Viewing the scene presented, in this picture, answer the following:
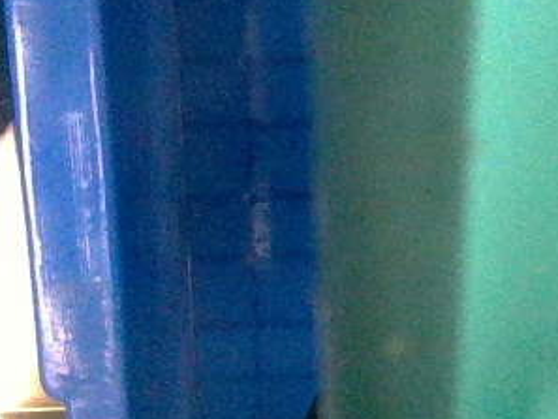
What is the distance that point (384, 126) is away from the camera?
4.2 centimetres

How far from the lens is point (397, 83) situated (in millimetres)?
42

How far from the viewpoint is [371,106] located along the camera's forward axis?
42mm

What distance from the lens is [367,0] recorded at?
41 mm

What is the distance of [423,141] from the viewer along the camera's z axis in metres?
0.043

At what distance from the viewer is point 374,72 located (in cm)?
4.2
